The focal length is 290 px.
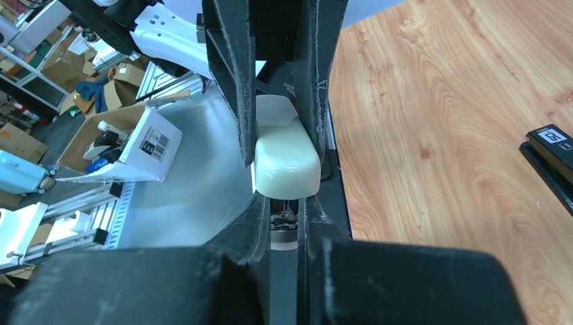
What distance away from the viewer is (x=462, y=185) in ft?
1.128

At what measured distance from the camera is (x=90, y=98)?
9.026ft

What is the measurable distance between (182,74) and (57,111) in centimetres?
393.5

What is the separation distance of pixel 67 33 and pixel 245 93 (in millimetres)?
4269

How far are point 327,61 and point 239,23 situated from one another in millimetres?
42

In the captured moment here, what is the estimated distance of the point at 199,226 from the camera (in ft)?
1.657

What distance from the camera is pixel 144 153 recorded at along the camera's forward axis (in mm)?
571

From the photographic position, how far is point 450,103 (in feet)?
1.327

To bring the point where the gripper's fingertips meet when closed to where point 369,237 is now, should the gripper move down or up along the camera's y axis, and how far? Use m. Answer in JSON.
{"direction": "down", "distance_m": 0.078}

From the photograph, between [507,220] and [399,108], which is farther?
[399,108]

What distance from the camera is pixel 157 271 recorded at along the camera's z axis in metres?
0.032

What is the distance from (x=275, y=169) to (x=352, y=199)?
30.4 cm

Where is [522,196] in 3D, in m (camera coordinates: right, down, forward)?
(0.258, 0.039, 0.310)

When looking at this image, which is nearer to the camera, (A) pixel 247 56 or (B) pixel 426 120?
(A) pixel 247 56

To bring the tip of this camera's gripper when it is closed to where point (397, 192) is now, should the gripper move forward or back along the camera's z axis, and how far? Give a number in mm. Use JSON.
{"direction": "forward", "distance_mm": 226}

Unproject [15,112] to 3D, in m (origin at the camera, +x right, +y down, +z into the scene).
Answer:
(-3.519, -0.641, 3.774)

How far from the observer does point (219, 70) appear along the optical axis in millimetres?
173

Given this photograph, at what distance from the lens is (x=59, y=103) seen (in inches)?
148.50

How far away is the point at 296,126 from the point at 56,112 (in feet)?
15.731

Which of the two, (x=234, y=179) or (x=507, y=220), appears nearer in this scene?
(x=507, y=220)

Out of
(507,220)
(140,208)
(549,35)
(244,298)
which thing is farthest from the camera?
(140,208)

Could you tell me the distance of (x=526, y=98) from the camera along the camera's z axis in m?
0.360

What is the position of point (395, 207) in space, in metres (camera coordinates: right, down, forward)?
(0.142, 0.059, 0.367)

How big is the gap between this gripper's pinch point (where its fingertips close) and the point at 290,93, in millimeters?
255

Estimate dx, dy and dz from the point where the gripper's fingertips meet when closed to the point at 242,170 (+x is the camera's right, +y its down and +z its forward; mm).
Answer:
(-69, -1, 377)

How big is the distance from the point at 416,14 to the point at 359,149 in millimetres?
295

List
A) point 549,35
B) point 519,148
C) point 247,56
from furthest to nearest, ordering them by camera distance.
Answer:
point 549,35, point 519,148, point 247,56
